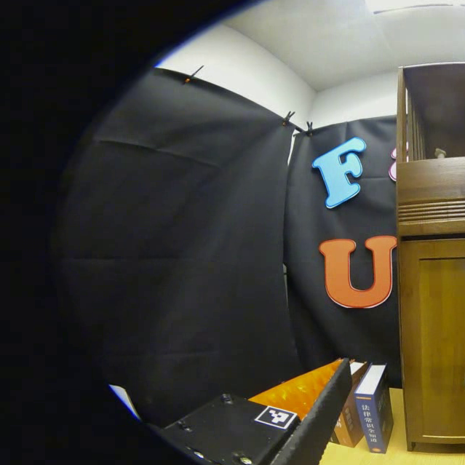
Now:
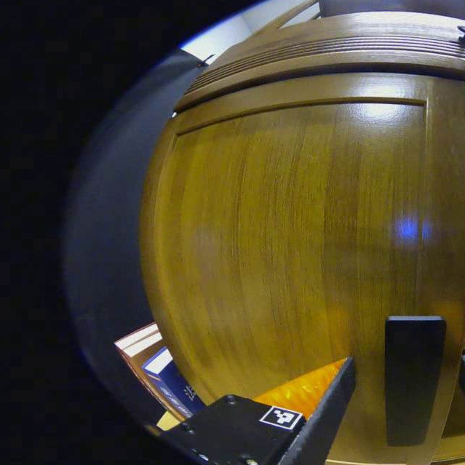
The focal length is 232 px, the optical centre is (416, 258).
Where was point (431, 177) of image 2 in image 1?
out of view
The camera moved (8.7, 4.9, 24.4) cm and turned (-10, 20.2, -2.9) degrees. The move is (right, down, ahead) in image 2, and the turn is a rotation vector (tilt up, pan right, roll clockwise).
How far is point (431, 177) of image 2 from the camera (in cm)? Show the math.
In image 1: out of view, so can't triangulate
Estimated depth ≈ 12.2 cm
